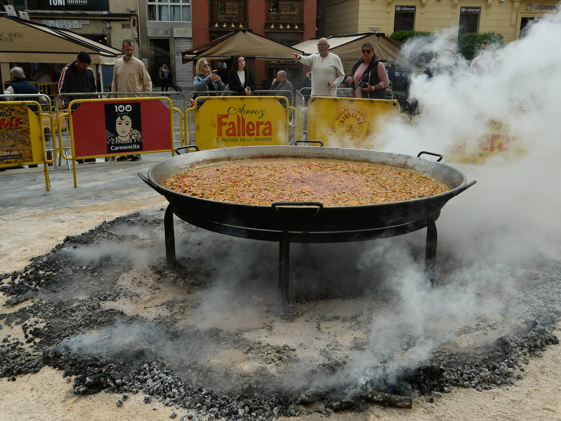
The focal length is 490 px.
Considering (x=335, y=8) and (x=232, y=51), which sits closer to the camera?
(x=232, y=51)

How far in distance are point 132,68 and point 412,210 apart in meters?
7.66

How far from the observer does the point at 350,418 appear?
9.18 ft

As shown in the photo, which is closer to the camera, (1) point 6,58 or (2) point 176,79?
(1) point 6,58

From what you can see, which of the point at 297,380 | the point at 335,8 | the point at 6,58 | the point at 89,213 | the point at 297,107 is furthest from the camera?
the point at 335,8

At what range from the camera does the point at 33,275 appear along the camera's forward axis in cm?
455

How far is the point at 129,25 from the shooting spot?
33.0 m

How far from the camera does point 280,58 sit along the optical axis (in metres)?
16.9

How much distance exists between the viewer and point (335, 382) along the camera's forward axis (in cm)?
306

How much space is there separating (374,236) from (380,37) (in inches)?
550

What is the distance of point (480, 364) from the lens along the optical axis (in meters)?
3.25

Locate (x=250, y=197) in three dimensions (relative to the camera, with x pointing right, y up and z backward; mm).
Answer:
(-261, 113, -4250)

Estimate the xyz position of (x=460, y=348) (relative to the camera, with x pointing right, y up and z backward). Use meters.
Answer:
(1.27, -0.97, -3.46)

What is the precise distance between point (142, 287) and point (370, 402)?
2.36m

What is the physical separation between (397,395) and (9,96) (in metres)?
8.75

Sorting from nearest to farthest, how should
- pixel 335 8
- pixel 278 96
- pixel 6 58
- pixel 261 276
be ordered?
1. pixel 261 276
2. pixel 278 96
3. pixel 6 58
4. pixel 335 8

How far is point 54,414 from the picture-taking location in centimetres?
281

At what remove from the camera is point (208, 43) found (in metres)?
17.9

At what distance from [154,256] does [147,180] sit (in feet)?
4.00

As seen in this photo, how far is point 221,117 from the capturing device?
918 centimetres

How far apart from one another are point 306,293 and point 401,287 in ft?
2.75

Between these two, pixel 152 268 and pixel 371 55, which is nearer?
pixel 152 268

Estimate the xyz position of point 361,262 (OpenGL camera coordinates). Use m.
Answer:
(0.80, -0.51, -4.88)
